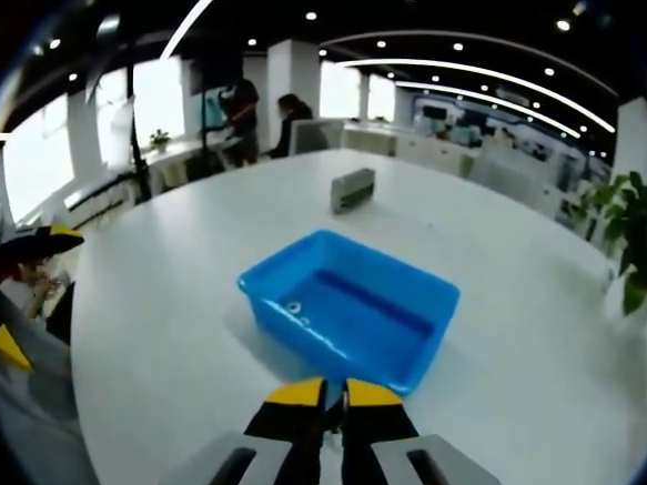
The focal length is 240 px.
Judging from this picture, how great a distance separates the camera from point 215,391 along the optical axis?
15.2 cm

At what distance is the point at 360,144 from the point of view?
3619 millimetres

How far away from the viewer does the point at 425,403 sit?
14.4 cm

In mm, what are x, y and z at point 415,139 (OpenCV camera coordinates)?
(1011, -1178, 2314)

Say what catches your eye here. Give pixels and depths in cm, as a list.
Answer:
- blue container (362, 314): 23.0 cm

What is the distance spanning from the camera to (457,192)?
0.629m

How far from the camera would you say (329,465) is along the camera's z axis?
0.106m

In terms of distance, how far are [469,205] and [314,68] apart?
4.119 m

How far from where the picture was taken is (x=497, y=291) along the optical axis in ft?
0.842

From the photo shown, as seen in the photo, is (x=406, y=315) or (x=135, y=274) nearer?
(x=406, y=315)

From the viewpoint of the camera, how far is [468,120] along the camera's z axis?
13.136 ft

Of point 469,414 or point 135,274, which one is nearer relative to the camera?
point 469,414

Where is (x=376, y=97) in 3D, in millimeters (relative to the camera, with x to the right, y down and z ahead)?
(1292, -3716, 5026)

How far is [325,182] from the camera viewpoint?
61.5 centimetres

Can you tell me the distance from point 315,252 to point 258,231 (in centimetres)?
15.3

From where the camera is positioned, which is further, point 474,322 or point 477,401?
point 474,322

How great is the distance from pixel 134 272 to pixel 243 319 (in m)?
0.228

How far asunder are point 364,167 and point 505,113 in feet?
17.174
